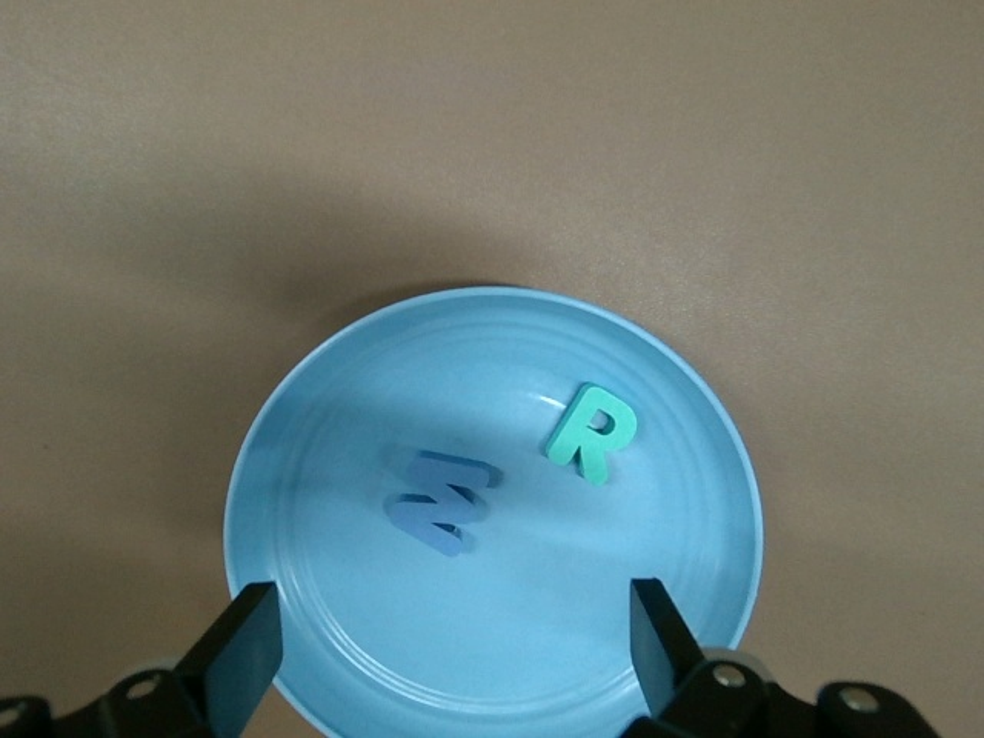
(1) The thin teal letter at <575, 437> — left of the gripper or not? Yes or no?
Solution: no
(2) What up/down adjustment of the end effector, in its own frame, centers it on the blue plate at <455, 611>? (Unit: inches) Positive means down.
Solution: 1.8
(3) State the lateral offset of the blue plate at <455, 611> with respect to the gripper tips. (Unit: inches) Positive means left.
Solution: 0.2
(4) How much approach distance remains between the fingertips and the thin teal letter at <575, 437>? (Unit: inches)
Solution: 2.4
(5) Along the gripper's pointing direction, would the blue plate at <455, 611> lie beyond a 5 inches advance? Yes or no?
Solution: no
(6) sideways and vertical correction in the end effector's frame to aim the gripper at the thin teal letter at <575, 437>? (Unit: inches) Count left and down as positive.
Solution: (-1.6, -1.1)
